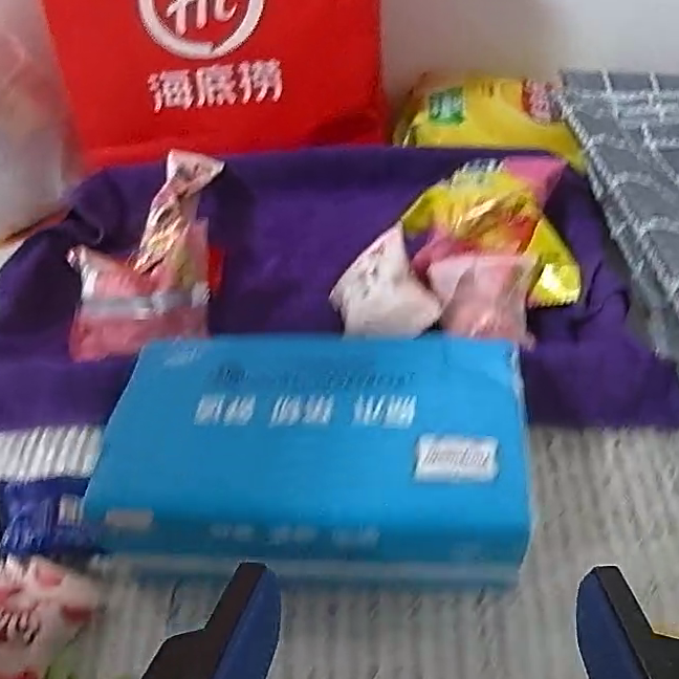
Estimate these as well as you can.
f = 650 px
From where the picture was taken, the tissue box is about 20.9 cm away.
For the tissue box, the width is 9.2 cm.
